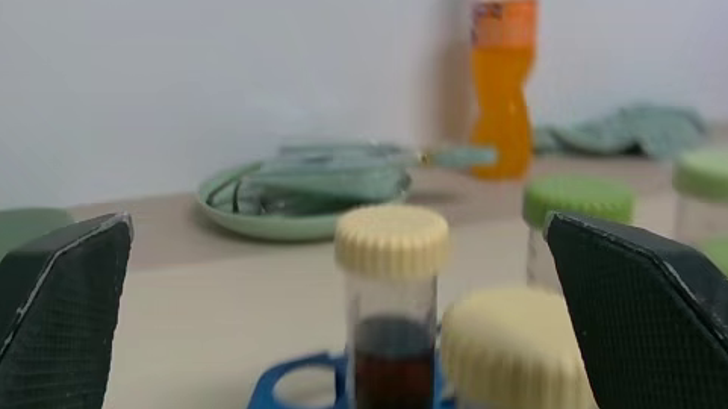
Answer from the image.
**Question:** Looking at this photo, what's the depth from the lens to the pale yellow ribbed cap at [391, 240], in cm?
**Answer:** roughly 16.3 centimeters

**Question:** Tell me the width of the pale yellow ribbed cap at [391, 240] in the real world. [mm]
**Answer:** roughly 32 millimeters

